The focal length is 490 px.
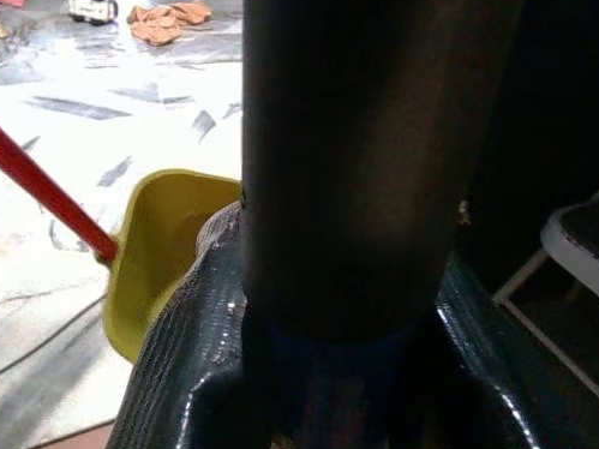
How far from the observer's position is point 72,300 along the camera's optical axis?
999 millimetres

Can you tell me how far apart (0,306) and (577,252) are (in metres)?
1.04

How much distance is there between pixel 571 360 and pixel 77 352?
88.7 centimetres

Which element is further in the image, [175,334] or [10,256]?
[10,256]

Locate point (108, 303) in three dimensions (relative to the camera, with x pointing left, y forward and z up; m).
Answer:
(0.191, 0.479, -0.078)

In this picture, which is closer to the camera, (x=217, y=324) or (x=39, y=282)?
(x=217, y=324)

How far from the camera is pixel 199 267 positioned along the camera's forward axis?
66 mm

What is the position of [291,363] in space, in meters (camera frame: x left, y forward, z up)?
(0.001, 0.062, -0.017)

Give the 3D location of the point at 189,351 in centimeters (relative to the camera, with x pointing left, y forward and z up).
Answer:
(1.3, 5.6, -1.4)

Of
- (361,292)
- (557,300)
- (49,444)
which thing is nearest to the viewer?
(361,292)

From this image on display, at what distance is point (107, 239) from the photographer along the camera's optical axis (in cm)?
48.8

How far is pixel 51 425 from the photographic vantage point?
32.45 inches

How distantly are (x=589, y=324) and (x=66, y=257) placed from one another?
3.516 ft

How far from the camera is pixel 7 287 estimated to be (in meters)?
1.00

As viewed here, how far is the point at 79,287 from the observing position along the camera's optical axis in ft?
3.36

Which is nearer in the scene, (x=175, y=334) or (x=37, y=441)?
(x=175, y=334)

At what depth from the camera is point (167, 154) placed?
4.576 feet

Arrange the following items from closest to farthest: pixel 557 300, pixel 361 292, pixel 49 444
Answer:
1. pixel 361 292
2. pixel 49 444
3. pixel 557 300

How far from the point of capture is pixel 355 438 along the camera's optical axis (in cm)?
7.0

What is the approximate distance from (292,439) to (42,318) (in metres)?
1.04

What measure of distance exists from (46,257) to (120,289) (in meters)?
0.69

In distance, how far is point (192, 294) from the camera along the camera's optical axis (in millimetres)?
62

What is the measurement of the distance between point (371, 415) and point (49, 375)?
97.3 cm
